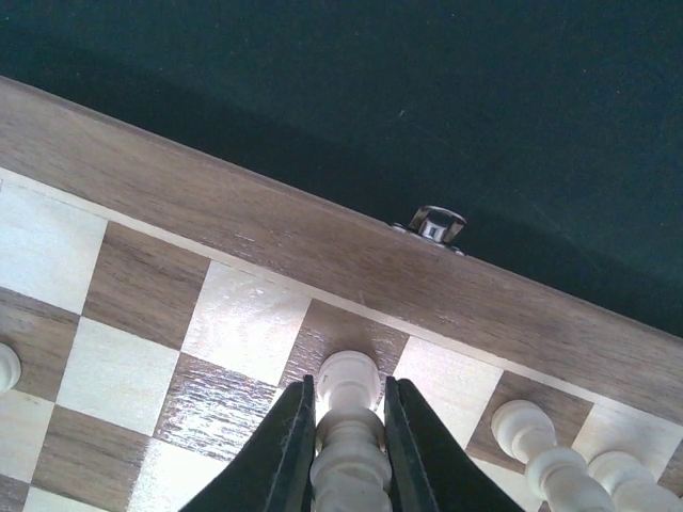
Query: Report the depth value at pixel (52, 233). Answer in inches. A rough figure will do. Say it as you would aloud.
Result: Five inches
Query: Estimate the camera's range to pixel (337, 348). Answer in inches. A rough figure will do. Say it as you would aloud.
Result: Five inches
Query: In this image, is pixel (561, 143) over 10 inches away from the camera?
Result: No
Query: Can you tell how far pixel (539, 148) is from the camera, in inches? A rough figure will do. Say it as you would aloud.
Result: Five inches
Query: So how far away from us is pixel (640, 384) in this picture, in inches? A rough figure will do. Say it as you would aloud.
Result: Five inches
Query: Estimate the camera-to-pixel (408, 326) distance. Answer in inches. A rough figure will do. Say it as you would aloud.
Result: Five inches
